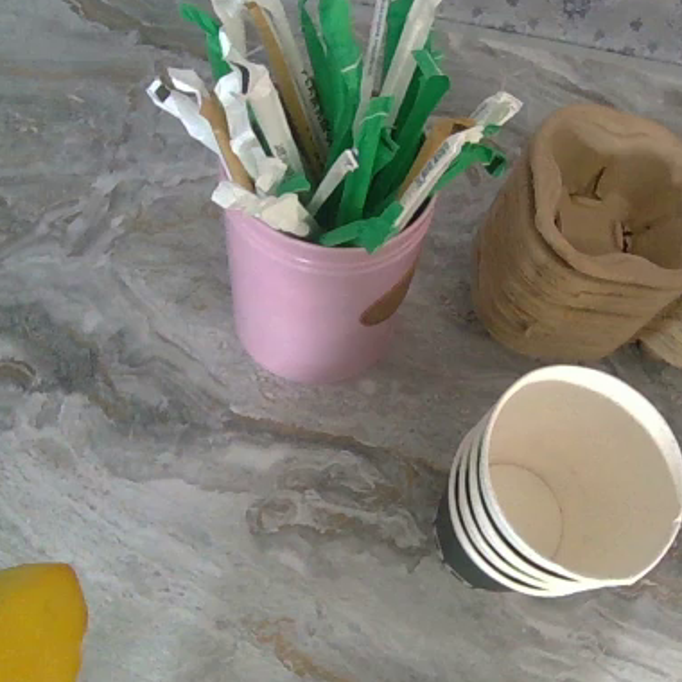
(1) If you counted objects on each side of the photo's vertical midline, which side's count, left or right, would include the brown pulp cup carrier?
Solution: right
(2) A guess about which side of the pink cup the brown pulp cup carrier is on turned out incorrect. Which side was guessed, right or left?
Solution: left
